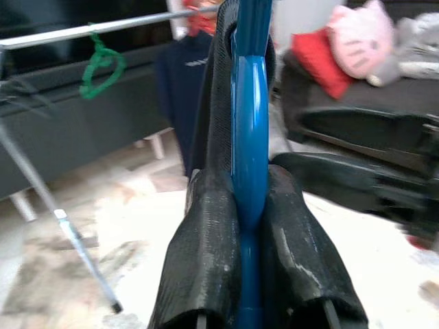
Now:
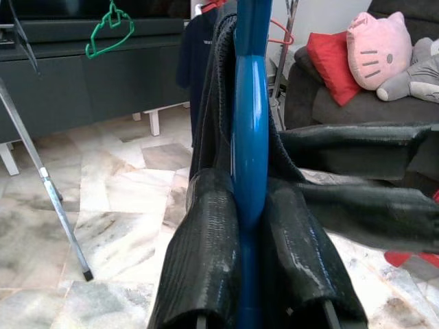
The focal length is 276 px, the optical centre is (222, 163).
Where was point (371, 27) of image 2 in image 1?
[350, 19]
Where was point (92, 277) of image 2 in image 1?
[121, 309]
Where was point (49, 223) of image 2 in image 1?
[72, 262]
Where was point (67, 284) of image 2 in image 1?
[98, 320]
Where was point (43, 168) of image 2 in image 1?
[58, 210]
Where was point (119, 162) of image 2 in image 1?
[129, 191]
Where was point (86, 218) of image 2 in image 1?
[107, 251]
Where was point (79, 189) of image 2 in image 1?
[95, 224]
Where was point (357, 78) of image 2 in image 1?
[345, 69]
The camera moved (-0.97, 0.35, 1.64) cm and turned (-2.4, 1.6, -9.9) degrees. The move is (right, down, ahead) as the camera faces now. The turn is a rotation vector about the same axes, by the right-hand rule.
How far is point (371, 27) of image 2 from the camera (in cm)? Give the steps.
Match in image 1: (350, 19)
Lens distortion: small
With the camera's turn undone = (350, 19) rotated by (2.4, -1.6, 9.9) degrees = (367, 30)
Disparity in x = 367 - 371 = -4 px, too small to triangulate
Depth by eye ≈ 123.6 cm
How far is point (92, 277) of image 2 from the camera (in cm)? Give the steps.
Match in image 1: (121, 309)
Lens distortion: small
With the camera's turn undone = (121, 309) rotated by (2.4, -1.6, 9.9) degrees = (92, 276)
Disparity in y = 276 - 277 = -1 px, too small to triangulate
Depth by eye ≈ 88.9 cm
